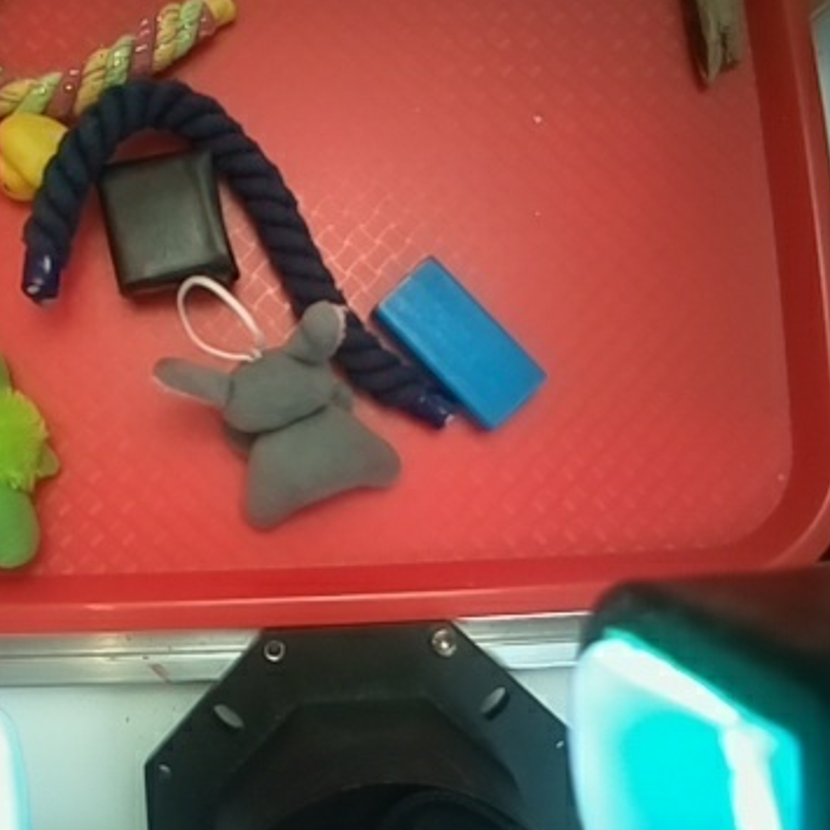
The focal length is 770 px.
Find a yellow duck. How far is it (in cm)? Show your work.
Location: (26, 150)
Edge pixels: (2, 189), (38, 116)
Size in the image = sqrt((38 - 2)^2 + (189 - 116)^2) = 81 px
Real size: about 2.9 cm
Depth = focal length * real size / size in the image = 770 * 2.9 / 81 = 27.6 cm
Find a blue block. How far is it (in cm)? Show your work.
Location: (461, 342)
Edge pixels: (398, 283), (518, 407)
Size in the image = sqrt((518 - 398)^2 + (407 - 283)^2) = 173 px
Real size: about 6.1 cm
Depth = focal length * real size / size in the image = 770 * 6.1 / 173 = 27.2 cm
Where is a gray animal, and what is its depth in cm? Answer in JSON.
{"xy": [288, 424], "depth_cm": 25.1}
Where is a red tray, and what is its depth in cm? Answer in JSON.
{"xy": [623, 534], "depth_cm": 28.5}
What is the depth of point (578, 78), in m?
0.295
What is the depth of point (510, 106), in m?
0.293
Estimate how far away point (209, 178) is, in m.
0.262
